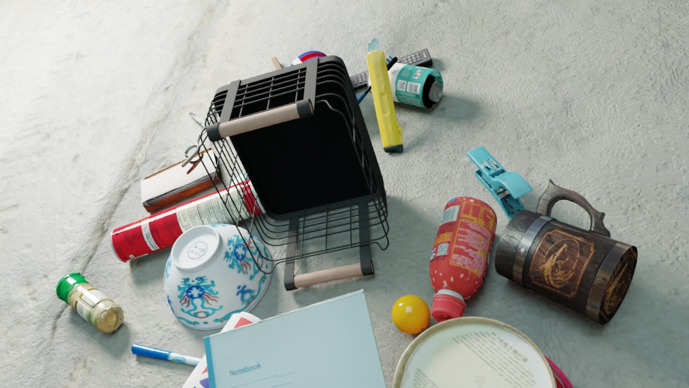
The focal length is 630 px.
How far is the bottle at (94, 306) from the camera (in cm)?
82.9
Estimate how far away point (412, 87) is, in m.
0.870
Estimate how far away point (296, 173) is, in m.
0.656
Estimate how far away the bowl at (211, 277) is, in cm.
78.1
